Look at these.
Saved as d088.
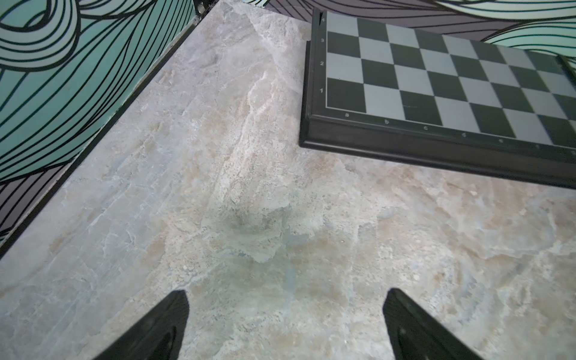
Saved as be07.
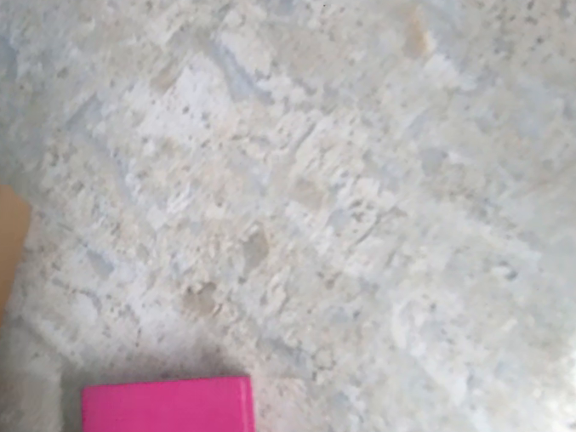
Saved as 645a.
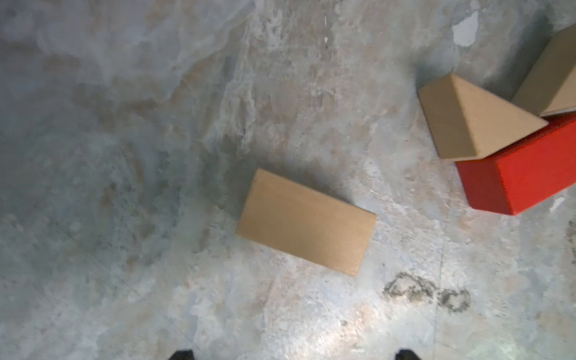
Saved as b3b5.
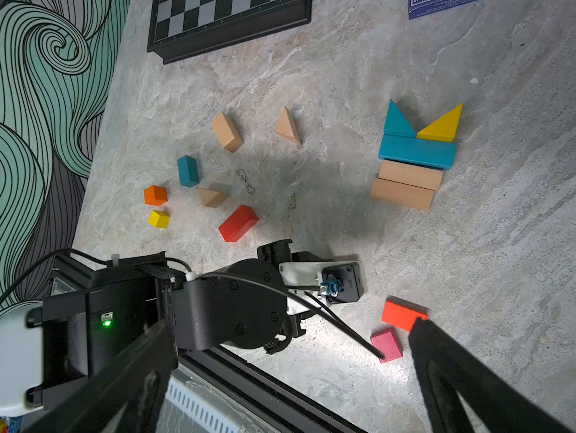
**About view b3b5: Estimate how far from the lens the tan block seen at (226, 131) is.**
43.2 cm.

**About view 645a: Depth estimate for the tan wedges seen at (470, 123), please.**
13.8 cm.

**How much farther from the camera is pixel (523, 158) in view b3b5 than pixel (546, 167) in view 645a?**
14.9 cm.

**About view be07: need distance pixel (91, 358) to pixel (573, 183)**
8.9 cm.

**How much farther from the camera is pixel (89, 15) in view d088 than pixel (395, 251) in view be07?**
10.8 cm.

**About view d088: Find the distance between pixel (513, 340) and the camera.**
16.4 cm.

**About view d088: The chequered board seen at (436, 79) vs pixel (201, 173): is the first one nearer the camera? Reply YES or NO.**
NO.

